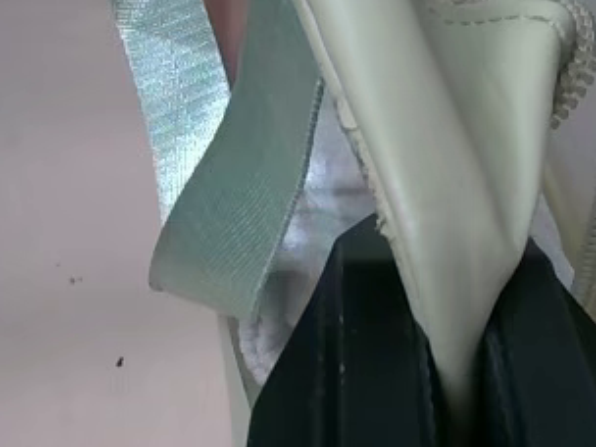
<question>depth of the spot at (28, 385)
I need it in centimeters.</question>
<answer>22.1 cm</answer>
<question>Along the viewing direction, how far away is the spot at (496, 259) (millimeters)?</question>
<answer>67 mm</answer>
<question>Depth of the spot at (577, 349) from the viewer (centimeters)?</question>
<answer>6.5 cm</answer>
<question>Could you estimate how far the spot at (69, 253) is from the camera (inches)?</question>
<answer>9.5 in</answer>
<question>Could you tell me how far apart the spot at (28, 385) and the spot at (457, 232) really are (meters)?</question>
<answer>0.183 m</answer>
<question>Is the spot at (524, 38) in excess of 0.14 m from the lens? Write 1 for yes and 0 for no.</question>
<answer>0</answer>
